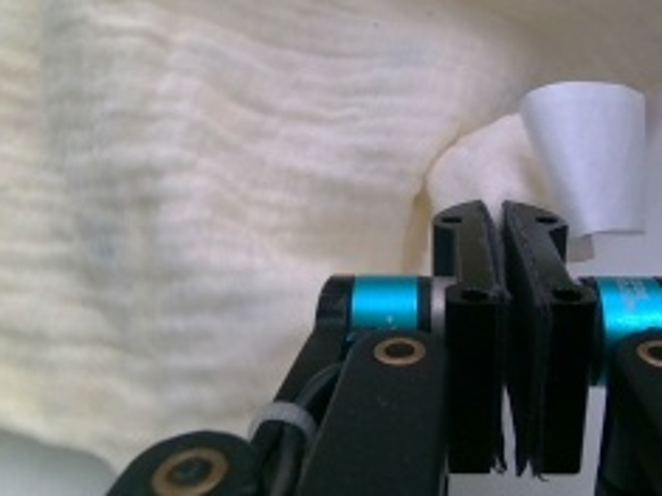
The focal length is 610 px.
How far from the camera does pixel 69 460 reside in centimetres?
17.1

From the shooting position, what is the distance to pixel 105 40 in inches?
7.56

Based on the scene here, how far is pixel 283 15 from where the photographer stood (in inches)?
7.73

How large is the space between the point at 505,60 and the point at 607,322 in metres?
0.129

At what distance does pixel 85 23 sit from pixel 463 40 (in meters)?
0.114

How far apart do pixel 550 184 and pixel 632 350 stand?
2.35 inches

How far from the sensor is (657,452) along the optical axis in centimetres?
5.7

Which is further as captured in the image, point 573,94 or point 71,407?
point 71,407

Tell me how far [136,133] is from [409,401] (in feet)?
0.451

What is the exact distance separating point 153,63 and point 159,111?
0.060ft

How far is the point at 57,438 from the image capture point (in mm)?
170

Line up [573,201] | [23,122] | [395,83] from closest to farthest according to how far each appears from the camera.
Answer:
[573,201] → [395,83] → [23,122]

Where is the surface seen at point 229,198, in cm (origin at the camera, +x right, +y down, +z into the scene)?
(-2.7, -1.4, 17.4)

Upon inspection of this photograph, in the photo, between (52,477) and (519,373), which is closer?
(519,373)

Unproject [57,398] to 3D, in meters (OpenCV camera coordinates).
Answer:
(-0.071, 0.040, 0.177)

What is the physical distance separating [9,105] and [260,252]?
4.17 inches

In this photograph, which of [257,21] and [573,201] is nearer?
[573,201]

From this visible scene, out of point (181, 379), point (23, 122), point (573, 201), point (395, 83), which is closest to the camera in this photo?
point (573, 201)

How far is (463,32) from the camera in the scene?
18.8cm

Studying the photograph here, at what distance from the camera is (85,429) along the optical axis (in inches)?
6.61

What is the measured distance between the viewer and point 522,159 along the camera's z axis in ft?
0.432

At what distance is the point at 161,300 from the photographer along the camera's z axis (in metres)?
0.165

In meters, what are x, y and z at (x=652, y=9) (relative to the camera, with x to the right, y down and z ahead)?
(0.088, -0.066, 0.154)
